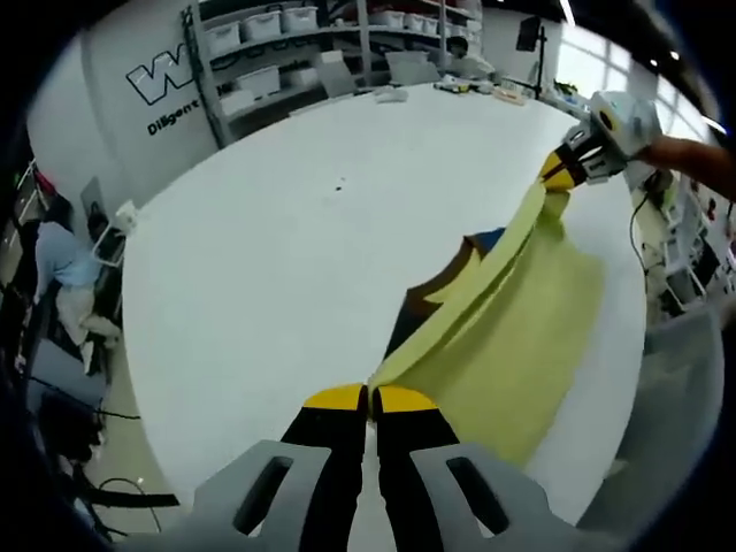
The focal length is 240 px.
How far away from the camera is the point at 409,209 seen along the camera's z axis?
360 millimetres

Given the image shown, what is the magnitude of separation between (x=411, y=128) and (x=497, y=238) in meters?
0.451

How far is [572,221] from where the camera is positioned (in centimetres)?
33.8

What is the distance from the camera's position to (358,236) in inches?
13.09

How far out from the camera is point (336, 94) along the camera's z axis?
5.220ft

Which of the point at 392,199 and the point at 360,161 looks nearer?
the point at 392,199

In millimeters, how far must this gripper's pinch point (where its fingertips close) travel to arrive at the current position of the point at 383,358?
112

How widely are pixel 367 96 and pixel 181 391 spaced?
118.2 cm

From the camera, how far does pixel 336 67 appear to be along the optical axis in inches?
61.76

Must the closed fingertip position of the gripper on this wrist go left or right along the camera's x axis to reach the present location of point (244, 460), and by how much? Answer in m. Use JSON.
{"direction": "left", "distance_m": 0.034}

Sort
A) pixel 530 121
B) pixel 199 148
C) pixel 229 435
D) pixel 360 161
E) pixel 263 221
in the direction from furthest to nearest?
pixel 199 148, pixel 530 121, pixel 360 161, pixel 263 221, pixel 229 435

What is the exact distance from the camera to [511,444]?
15.5cm

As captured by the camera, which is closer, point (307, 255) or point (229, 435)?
point (229, 435)

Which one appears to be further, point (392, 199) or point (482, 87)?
point (482, 87)

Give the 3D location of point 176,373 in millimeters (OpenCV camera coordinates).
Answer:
(-252, 126, 219)

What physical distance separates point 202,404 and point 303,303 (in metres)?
0.177

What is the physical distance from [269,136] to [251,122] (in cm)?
176.7

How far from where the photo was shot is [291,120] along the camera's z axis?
2.401 ft

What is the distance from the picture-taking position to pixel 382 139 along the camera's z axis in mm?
534

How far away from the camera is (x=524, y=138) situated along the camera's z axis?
57.3cm

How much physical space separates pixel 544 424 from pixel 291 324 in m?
0.292

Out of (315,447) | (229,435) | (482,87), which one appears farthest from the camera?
(482,87)

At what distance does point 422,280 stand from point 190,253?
39.0 centimetres

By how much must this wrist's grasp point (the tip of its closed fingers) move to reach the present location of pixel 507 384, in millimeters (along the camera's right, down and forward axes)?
(129, 52, 62)

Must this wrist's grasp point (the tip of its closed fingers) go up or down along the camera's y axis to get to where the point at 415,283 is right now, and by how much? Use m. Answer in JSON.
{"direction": "up", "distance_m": 0.041}

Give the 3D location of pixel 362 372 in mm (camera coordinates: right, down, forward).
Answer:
(-9, 94, 224)

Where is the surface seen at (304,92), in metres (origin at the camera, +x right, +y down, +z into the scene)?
(-0.715, -1.905, 1.955)
